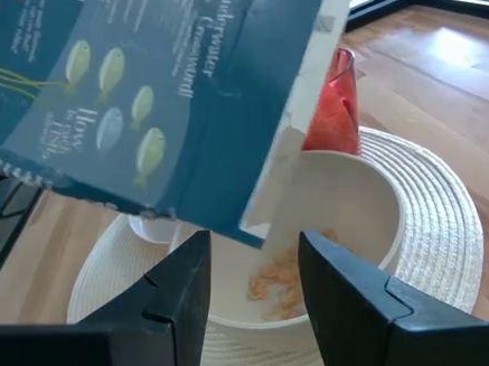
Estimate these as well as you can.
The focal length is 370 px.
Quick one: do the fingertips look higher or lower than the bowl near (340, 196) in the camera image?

lower

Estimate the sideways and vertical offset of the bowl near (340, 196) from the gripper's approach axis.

right: 6.8cm, down: 4.0cm

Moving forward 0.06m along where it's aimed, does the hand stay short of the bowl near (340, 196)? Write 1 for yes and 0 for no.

1

